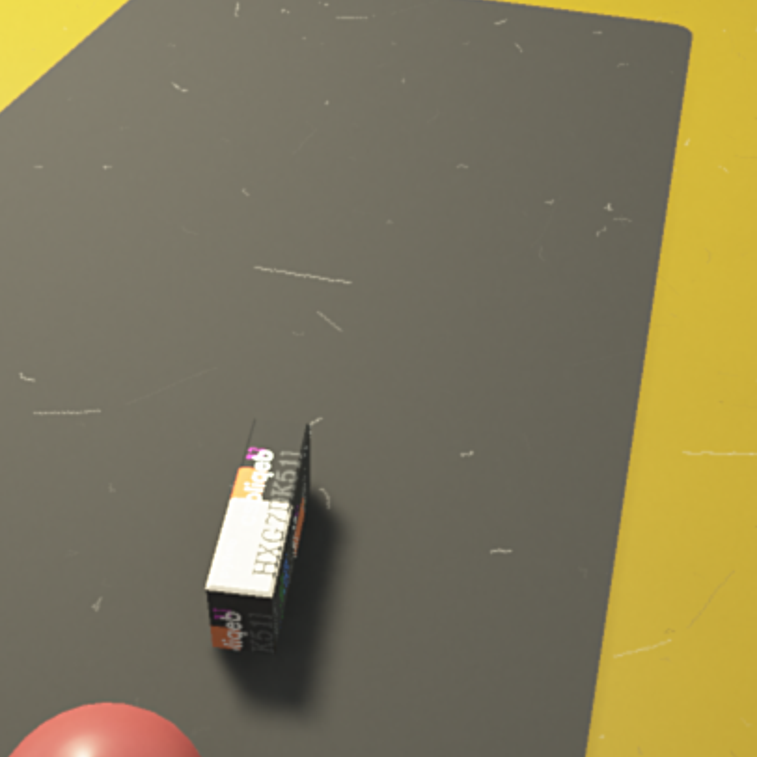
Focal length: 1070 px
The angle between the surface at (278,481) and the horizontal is 0 deg.
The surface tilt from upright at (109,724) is 62 deg.
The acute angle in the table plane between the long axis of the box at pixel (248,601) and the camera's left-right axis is 84 deg.
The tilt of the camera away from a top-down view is 48 deg.
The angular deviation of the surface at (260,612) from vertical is 0 deg.
